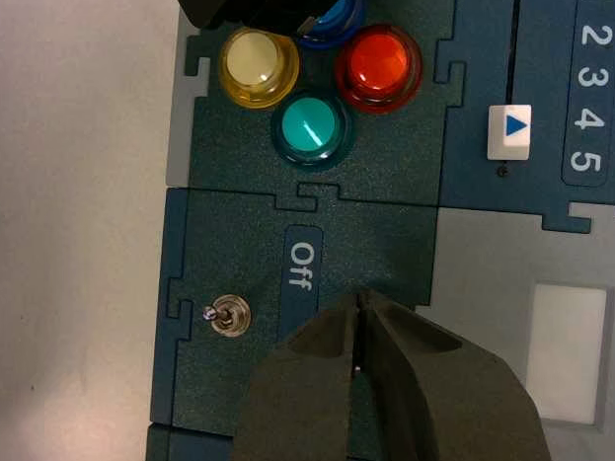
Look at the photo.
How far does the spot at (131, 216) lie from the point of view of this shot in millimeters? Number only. 271
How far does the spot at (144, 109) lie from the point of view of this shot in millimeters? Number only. 268
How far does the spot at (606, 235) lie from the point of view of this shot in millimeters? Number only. 139
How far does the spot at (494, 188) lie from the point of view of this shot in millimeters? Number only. 146
